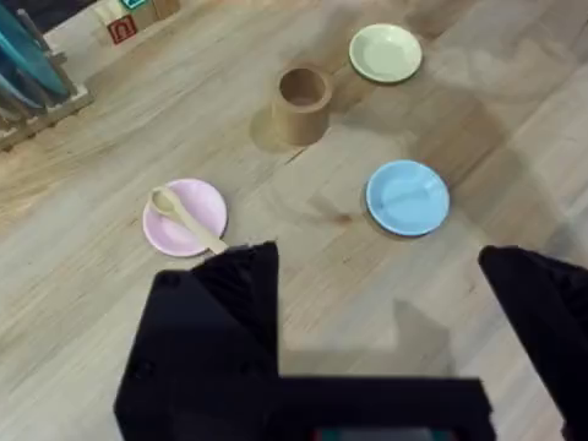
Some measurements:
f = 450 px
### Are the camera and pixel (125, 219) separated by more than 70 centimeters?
nope

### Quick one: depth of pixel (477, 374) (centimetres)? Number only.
38.7

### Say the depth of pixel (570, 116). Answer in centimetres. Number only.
48.5

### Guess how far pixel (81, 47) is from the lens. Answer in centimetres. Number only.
50.3

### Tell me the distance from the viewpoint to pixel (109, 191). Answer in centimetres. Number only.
43.9

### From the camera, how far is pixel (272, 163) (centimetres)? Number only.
45.5

